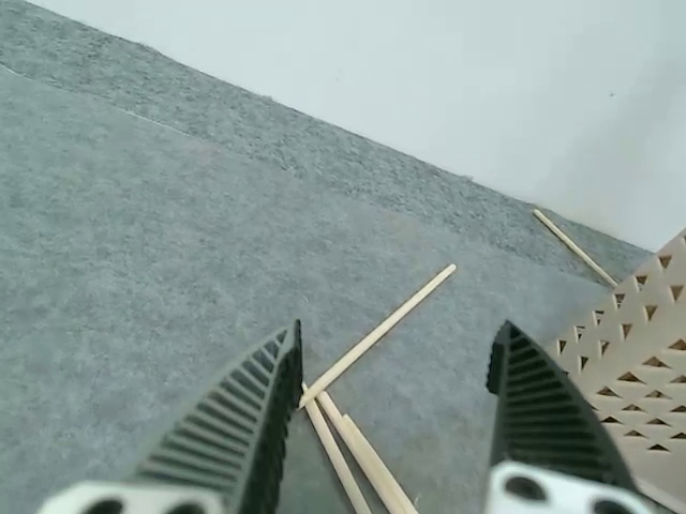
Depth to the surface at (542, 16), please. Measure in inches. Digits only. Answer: 15.2
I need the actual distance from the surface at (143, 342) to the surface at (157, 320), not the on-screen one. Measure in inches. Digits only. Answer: 0.4
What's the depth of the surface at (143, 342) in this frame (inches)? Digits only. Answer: 7.4
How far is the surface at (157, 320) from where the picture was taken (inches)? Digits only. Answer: 7.7
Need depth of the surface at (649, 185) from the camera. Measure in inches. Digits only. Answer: 20.0
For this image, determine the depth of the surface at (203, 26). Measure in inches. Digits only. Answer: 14.3
